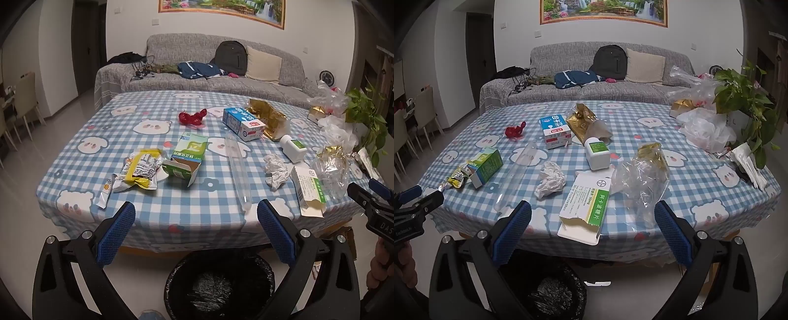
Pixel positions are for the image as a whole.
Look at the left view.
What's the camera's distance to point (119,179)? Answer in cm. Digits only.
24

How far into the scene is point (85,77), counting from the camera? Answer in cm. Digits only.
216

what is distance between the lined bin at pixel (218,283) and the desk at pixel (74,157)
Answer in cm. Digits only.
64

